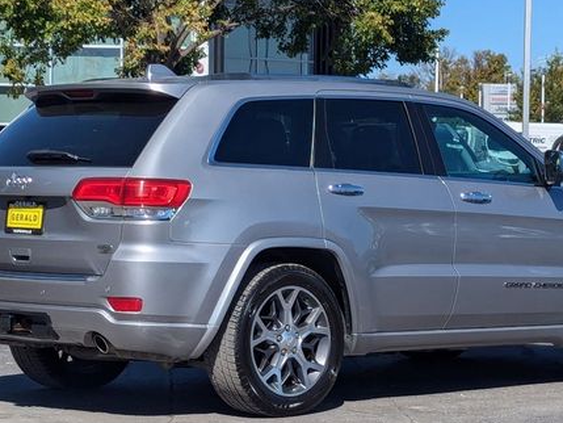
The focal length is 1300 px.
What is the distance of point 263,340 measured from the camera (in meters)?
7.07

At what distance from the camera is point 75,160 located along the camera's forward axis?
6.92 meters

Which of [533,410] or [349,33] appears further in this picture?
[349,33]

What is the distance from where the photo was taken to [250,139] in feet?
23.6

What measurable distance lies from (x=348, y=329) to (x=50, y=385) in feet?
6.35

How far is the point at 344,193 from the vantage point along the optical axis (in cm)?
730

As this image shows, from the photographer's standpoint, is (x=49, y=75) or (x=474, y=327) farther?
(x=49, y=75)

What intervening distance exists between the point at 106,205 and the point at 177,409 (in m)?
1.42

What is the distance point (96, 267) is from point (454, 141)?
2.55 m

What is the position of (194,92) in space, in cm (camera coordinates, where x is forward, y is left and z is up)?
(709, 47, 65)

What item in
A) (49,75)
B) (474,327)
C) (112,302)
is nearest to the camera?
(112,302)

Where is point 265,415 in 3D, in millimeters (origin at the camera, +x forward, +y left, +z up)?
(7120, 87, -1123)

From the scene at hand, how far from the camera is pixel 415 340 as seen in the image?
762 centimetres

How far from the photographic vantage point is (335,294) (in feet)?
24.4

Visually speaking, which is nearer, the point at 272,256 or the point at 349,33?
the point at 272,256

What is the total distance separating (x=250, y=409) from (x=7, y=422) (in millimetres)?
1302

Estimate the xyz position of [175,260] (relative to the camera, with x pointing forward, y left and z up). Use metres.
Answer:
(6.65, 0.54, -0.25)

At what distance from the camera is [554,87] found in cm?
3784

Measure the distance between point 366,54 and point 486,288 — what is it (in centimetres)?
1803

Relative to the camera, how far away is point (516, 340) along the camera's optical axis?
26.6 ft

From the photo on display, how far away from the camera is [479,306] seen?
7819 millimetres

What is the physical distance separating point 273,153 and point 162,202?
875mm

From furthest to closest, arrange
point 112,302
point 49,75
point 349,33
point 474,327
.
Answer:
1. point 49,75
2. point 349,33
3. point 474,327
4. point 112,302
